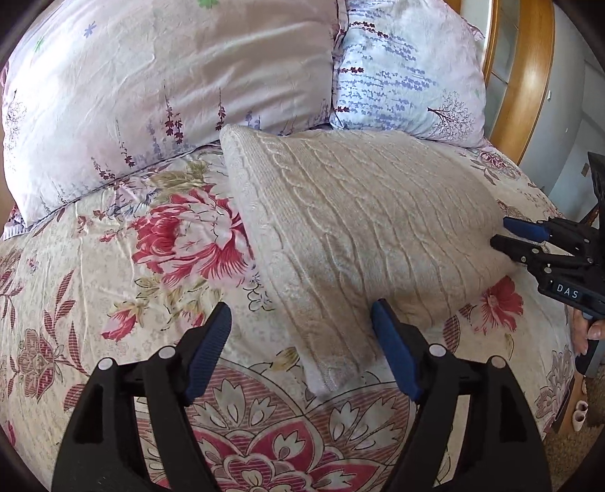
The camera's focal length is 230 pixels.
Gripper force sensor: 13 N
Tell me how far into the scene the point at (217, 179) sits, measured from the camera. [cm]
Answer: 22.2 centimeters
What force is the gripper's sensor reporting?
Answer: The gripper's force sensor reports 13 N.
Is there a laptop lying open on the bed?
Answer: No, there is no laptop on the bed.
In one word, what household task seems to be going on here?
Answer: Folding
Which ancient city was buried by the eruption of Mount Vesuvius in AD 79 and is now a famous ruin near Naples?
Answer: Pompeii
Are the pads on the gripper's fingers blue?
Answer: Yes, the finger pads are blue.
